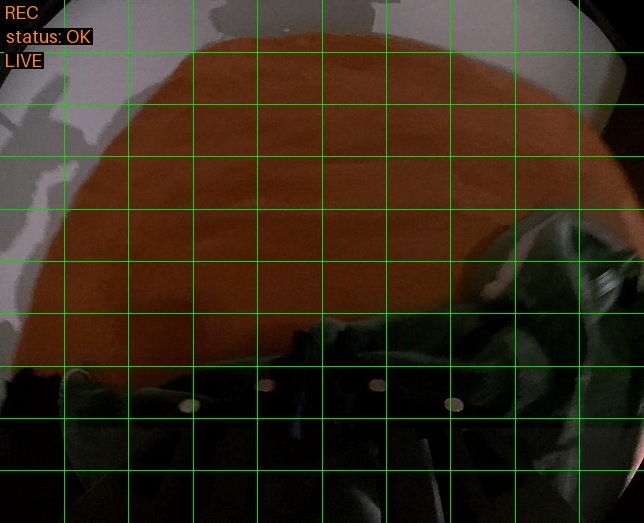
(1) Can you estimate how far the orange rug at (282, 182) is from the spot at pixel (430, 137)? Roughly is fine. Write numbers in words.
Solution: One hundred sixty millimetres
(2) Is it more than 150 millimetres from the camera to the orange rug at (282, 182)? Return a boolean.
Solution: True
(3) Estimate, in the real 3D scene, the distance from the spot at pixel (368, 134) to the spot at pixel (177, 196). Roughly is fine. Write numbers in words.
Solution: One hundred ninety-two millimetres
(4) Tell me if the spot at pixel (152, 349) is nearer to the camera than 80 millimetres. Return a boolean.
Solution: False
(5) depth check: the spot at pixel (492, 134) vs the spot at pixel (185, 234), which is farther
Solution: The spot at pixel (492, 134)
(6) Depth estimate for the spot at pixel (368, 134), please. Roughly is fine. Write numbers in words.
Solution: Two hundred fourteen millimetres
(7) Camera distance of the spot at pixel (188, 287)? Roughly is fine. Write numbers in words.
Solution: One hundred fifty-eight millimetres
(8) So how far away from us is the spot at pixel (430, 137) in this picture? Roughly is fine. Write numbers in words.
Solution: Two hundred ten millimetres
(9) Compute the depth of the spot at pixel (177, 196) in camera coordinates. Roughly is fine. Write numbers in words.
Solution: One hundred ninety-eight millimetres
